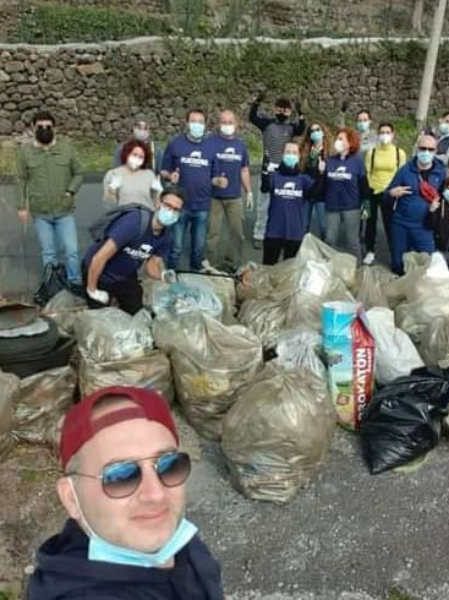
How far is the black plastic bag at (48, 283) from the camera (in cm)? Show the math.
Edge pixels: (59, 264), (42, 306)
True size: about 36.4 cm
Apparent size = sqrt((59 - 42)^2 + (306 - 264)^2) = 45 px
Focal length: about 740 px
Depth = focal length * true size / apparent size = 740 * 36.4 / 45 = 598.6 cm
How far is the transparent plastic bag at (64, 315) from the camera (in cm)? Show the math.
Edge pixels: (78, 295), (59, 332)
True size: about 28.0 cm
Apparent size = sqrt((78 - 59)^2 + (332 - 295)^2) = 42 px
Depth = focal length * true size / apparent size = 740 * 28.0 / 42 = 493.3 cm
